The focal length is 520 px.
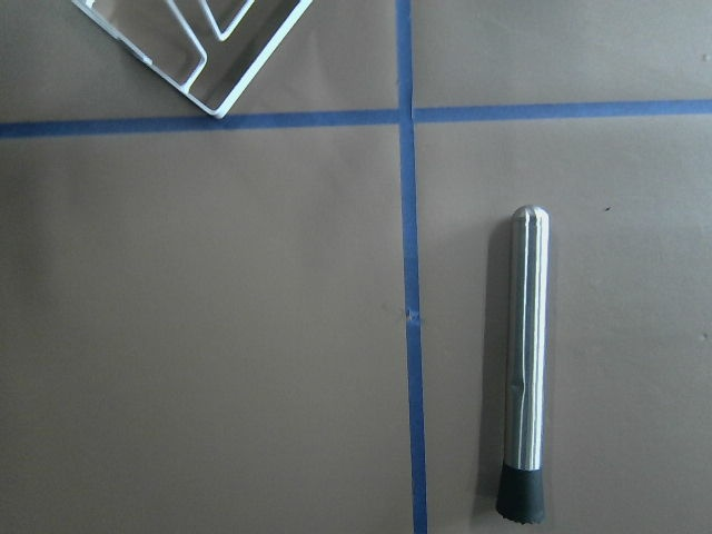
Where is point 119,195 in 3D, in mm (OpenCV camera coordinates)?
(-154, -49, 336)

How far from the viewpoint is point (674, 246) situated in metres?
0.357

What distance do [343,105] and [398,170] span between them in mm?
56

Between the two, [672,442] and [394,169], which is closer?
[394,169]

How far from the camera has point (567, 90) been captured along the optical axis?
0.346 metres

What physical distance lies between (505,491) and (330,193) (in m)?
0.232

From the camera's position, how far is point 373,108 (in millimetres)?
341

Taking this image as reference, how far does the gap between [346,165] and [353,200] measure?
2.4cm

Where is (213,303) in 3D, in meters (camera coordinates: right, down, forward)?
(-0.095, 0.022, 0.344)

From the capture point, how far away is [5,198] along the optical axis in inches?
13.09

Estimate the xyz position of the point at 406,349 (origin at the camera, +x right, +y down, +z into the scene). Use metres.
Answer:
(0.034, 0.054, 0.353)

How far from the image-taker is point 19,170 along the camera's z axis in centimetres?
33.2

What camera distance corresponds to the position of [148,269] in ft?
1.118

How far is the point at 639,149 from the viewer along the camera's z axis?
1.154 ft

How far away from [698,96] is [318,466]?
362 mm

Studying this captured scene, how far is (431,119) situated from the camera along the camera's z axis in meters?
0.343

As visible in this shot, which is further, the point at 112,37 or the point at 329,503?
the point at 329,503

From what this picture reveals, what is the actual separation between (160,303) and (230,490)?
136mm

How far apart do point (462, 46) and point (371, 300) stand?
17.9 centimetres

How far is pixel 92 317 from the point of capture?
0.341 meters
